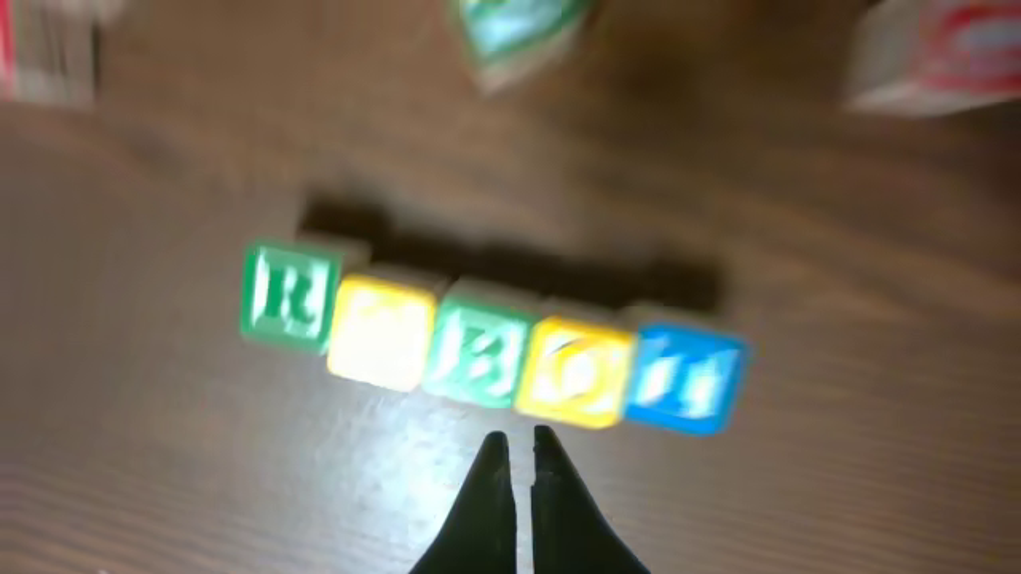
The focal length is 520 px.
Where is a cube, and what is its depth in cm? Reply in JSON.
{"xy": [292, 273], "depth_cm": 15.8}
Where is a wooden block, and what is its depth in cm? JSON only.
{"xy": [487, 313], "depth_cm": 15.6}
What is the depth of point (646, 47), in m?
0.168
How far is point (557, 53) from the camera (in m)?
0.161
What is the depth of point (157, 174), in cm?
18.7
